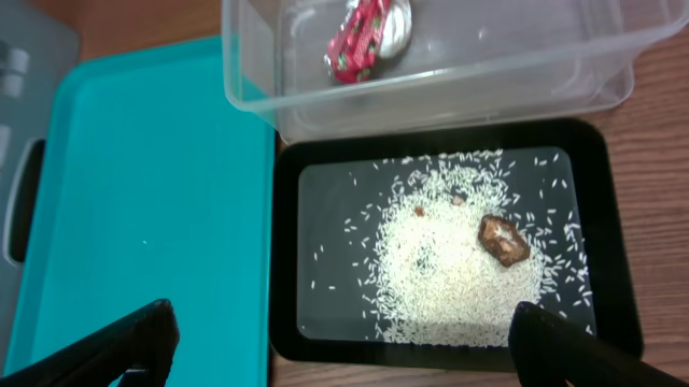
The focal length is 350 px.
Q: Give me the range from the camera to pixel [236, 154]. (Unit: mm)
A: 378
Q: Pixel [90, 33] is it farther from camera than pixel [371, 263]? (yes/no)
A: Yes.
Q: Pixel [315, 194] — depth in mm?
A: 347
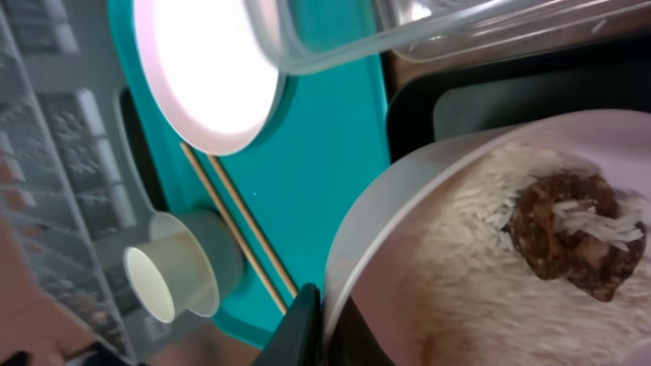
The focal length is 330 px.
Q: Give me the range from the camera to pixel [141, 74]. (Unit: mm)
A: 359
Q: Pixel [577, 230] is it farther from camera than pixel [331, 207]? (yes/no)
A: No.
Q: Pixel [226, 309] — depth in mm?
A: 412
